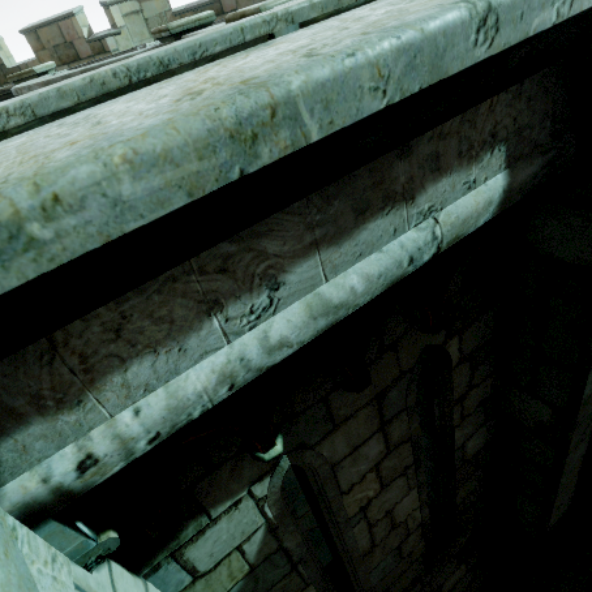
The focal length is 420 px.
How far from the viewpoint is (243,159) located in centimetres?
92

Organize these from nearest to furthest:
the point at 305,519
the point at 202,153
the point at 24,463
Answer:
the point at 202,153 → the point at 24,463 → the point at 305,519

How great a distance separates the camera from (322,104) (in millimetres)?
979

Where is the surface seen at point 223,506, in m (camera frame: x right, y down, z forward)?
(-0.34, 0.98, 1.92)

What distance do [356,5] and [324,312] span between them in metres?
4.49

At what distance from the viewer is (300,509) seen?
5.12 meters

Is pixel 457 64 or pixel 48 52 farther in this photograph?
pixel 48 52

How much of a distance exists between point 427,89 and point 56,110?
10.8 ft

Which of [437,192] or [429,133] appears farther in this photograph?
[437,192]

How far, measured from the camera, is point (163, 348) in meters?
1.17

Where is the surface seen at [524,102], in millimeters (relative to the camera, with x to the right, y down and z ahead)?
(888, -752, 1648)

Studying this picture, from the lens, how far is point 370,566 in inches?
125

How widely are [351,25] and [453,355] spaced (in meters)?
1.90

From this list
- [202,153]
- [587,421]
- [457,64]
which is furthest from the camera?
[587,421]

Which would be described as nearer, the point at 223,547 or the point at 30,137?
the point at 30,137

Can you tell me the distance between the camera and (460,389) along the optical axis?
283 centimetres

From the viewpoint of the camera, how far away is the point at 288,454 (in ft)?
6.67

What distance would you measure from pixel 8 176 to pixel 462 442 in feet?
10.8

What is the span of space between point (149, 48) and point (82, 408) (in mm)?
8207

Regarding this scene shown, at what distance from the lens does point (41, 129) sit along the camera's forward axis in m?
1.26

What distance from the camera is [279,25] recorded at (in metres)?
4.10

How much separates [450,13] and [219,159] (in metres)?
0.75

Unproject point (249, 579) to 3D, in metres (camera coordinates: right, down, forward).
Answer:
(-0.26, 1.58, 2.31)
